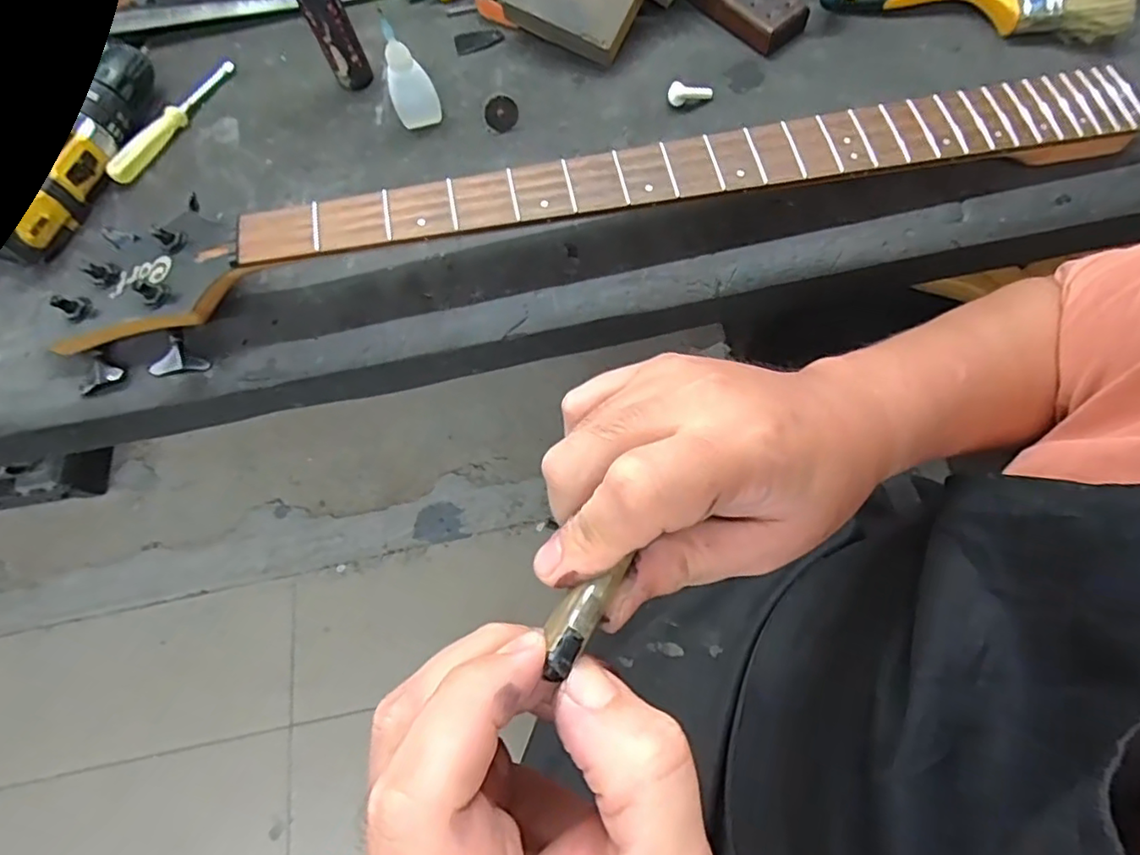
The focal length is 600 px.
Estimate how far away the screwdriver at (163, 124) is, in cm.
48.5
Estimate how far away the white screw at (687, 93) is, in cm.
47.8
